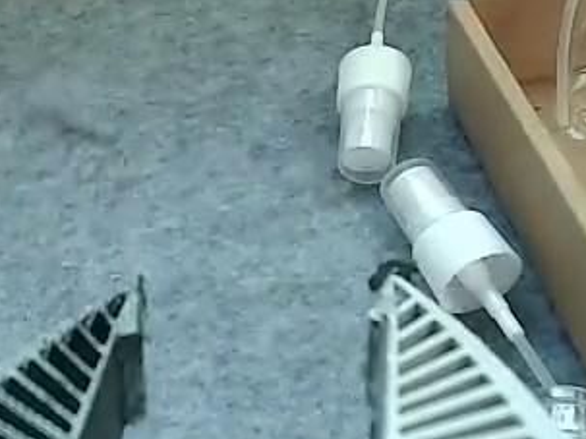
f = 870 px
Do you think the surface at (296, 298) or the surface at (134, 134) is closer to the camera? the surface at (296, 298)
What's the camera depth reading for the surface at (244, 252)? Around 25.4cm.
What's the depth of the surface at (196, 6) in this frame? About 33.1cm from the camera.
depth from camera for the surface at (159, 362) 23.2cm.
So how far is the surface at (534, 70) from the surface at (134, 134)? That's roughly 12.8cm.
